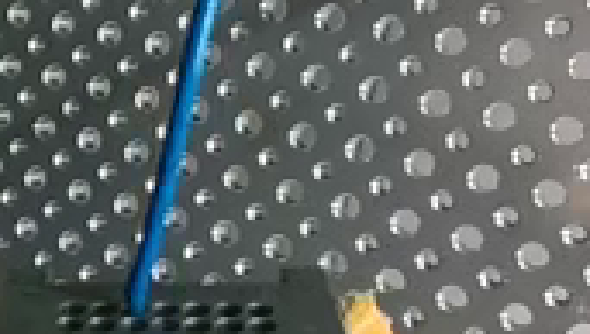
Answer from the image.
[request] which is deeper the spot at pixel (60, 167) or the spot at pixel (543, 132)
Format: JSON
[reply] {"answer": "spot at pixel (60, 167)"}
[request] How far is it from the spot at pixel (543, 180) over to the spot at pixel (229, 177) in cm? Round it. Format: JSON
[reply] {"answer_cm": 10}
[request] I'm checking: the spot at pixel (229, 177) further than 70 centimetres from the camera? Format: JSON
[reply] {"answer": false}
[request] quick check: the spot at pixel (8, 5) or the spot at pixel (543, 180) closer to cam? Format: JSON
[reply] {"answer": "spot at pixel (543, 180)"}
[request] Estimate the distance from the camera to the spot at pixel (87, 49). Answer in cm. Round it. Format: JSON
[reply] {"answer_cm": 38}
[request] The spot at pixel (60, 167) from the spot at pixel (543, 132), distance in cm? Round it. Format: JSON
[reply] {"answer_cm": 17}
[request] How far does the camera sit from the spot at pixel (98, 208) in cm? Round it. Format: JSON
[reply] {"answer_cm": 38}
